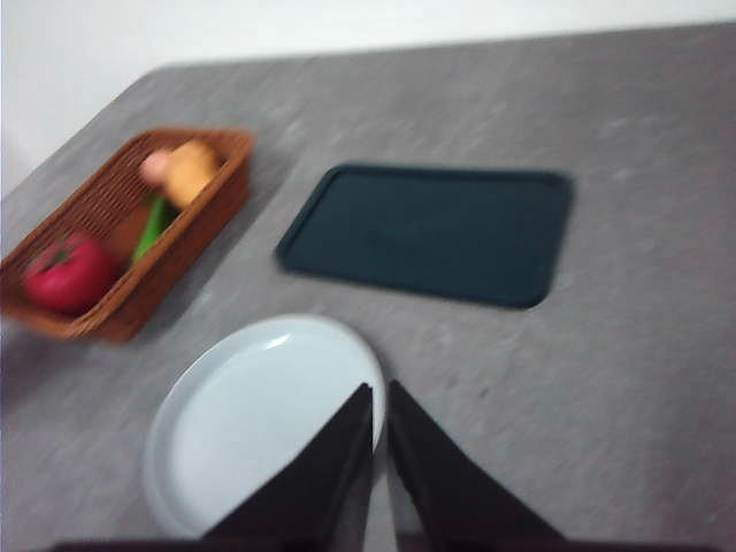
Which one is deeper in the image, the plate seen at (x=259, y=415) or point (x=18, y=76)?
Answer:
Point (x=18, y=76).
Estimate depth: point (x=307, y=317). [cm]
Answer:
Approx. 44 cm.
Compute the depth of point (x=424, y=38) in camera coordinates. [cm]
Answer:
Approx. 74 cm.
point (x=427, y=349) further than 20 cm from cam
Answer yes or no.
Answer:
Yes.
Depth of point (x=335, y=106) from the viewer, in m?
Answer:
Approx. 0.69 m.
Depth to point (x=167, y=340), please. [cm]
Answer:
Approx. 49 cm.
